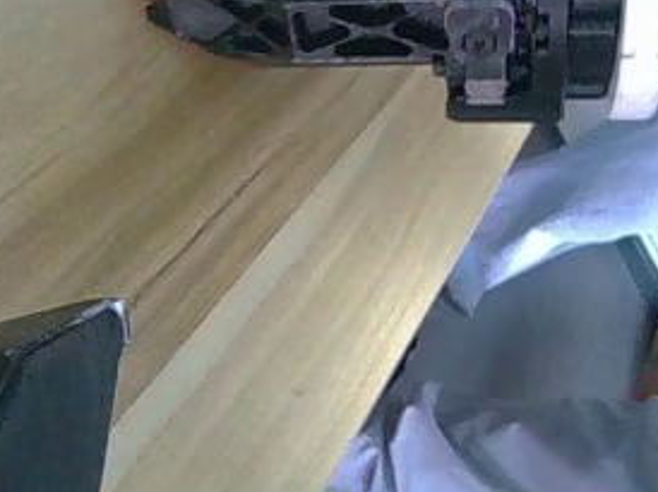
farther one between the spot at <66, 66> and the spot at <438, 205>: spot at <438, 205>
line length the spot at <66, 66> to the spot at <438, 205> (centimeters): 13.5
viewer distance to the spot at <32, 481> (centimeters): 7.7
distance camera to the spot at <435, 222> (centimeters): 29.8
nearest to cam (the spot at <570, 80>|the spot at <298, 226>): spot at <570, 80>
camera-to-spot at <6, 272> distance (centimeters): 18.1
